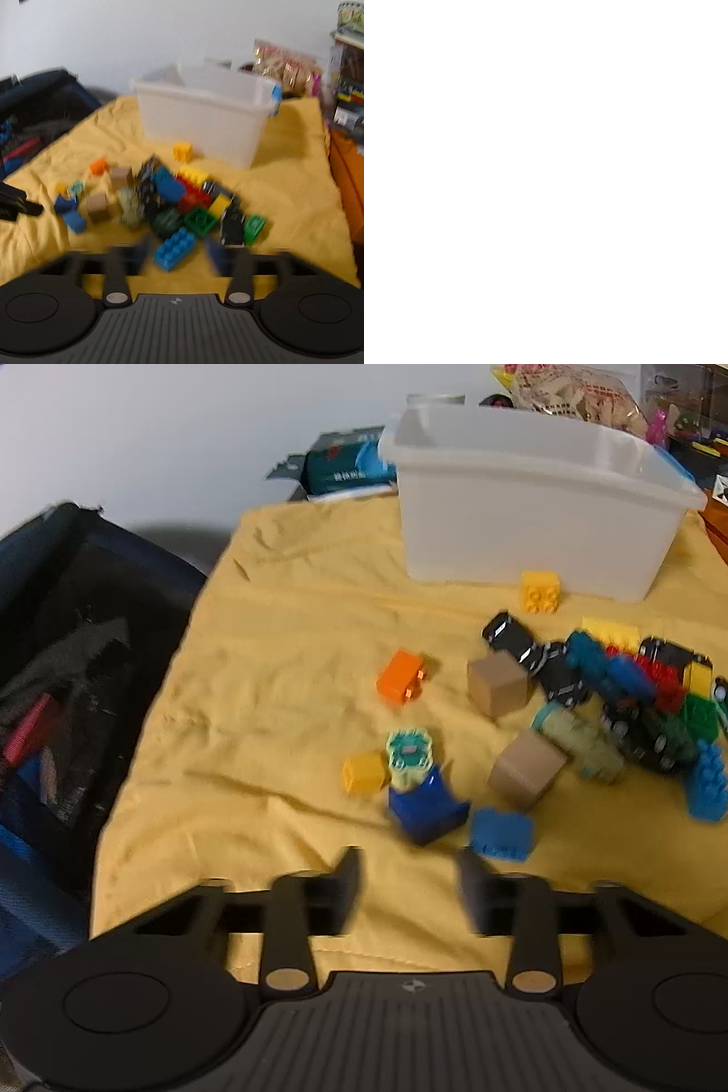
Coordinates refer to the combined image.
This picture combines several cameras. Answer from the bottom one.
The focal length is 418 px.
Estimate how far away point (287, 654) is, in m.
0.30
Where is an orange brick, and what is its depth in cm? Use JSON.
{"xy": [402, 675], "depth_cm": 27.0}
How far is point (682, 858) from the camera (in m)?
0.20
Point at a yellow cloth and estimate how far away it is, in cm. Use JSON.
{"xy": [297, 677], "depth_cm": 29.2}
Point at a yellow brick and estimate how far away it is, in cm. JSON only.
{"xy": [539, 591], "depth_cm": 32.1}
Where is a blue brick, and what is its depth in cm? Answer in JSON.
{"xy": [503, 834], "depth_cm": 21.1}
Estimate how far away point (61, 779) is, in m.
0.44
